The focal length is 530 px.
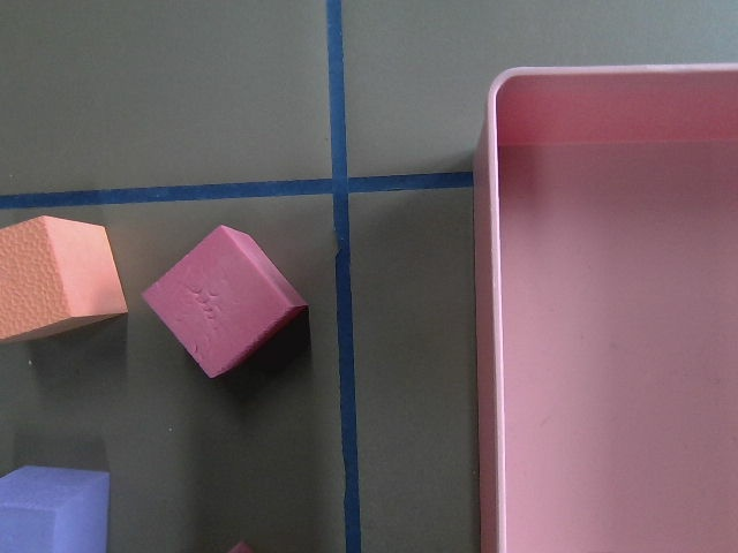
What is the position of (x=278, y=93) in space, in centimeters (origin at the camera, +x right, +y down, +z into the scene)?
(-6.1, -12.0, 35.5)

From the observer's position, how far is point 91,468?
35.9 cm

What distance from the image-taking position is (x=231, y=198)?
35.6 centimetres

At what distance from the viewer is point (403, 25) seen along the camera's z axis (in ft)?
1.15

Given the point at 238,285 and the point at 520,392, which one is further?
the point at 520,392

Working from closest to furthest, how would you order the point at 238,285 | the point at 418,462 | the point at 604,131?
the point at 238,285 → the point at 604,131 → the point at 418,462

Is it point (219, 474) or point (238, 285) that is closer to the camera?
point (238, 285)

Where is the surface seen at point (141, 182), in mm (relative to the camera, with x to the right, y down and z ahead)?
(-154, -62, 358)

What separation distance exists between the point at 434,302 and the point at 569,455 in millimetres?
131

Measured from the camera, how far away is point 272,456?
0.35m

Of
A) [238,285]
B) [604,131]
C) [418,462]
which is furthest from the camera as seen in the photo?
[418,462]

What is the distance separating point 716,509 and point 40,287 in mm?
431

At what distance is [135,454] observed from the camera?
0.36 metres

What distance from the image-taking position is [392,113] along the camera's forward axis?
0.35m

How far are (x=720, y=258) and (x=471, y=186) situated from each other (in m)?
0.16

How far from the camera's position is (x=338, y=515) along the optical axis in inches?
13.82

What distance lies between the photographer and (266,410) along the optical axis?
35.4 cm

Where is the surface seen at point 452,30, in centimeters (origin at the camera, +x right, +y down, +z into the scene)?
(5.4, -16.0, 35.0)

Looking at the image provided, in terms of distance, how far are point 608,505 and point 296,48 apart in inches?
14.15

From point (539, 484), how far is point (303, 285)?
0.20 metres

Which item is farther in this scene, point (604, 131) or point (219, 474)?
point (219, 474)

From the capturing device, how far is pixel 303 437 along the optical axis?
0.35 meters

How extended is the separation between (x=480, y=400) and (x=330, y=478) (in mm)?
112
